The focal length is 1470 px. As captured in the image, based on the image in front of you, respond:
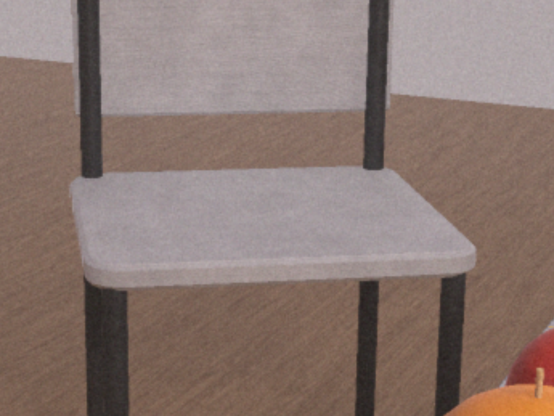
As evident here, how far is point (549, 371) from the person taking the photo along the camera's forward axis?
1.938 feet

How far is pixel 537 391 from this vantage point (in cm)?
50.2

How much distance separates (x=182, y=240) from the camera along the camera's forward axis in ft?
5.429

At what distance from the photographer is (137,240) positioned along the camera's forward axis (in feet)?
5.421

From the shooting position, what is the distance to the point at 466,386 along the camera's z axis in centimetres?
246.7

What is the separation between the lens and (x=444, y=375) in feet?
5.477
